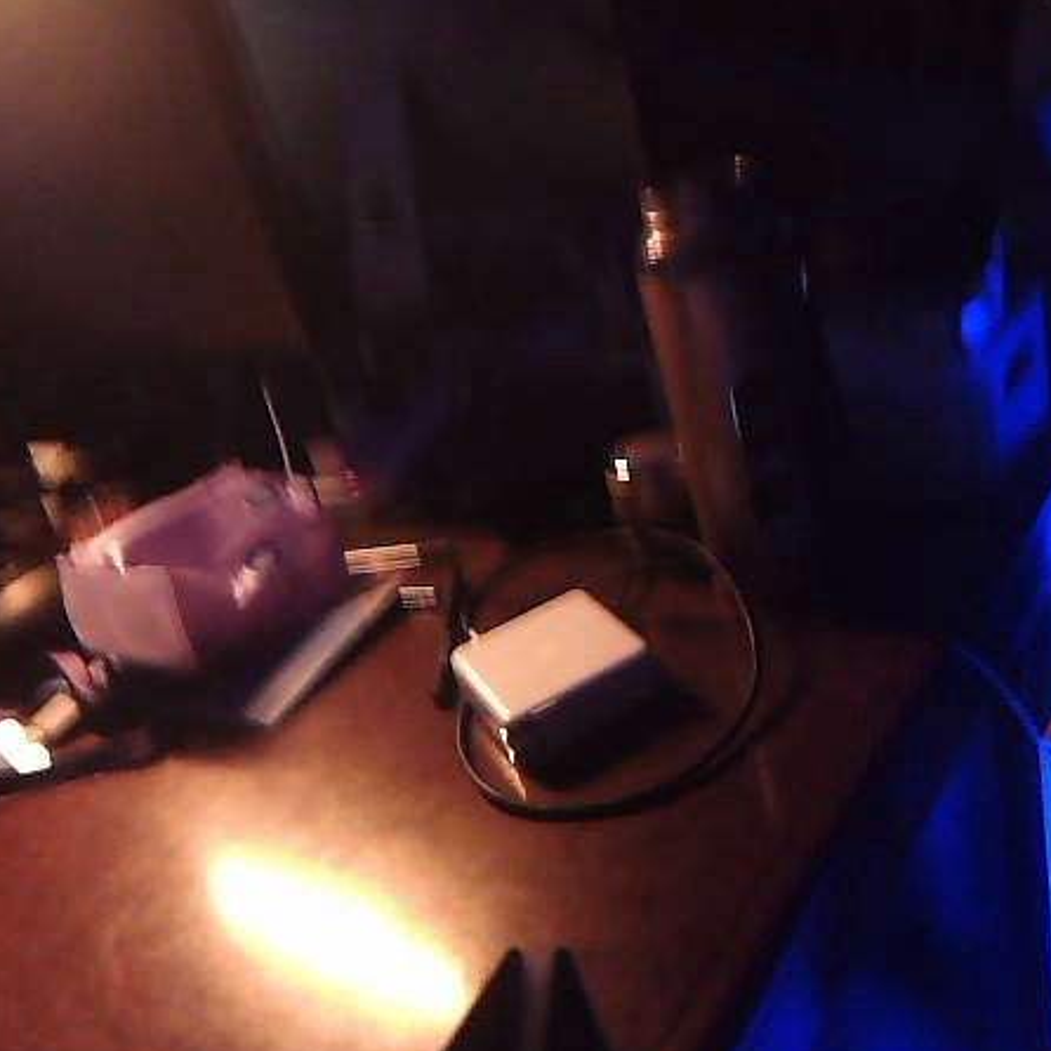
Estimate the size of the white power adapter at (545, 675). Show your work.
True size ≈ 8.3 cm
Edges: (484, 719), (623, 622)
Size in the image = √((623 − 484)² + (719 − 622)²) = 169 px
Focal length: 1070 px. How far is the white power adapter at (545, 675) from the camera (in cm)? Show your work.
Depth = focal length × true size / size in the image = 1070 × 8.3 / 169 = 52.6 cm
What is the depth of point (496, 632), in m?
0.544
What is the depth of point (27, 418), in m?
1.008
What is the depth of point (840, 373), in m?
0.598
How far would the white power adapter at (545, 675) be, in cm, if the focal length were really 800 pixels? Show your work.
Depth = focal length × true size / size in the image = 800 × 8.3 / 169 = 39.3 cm
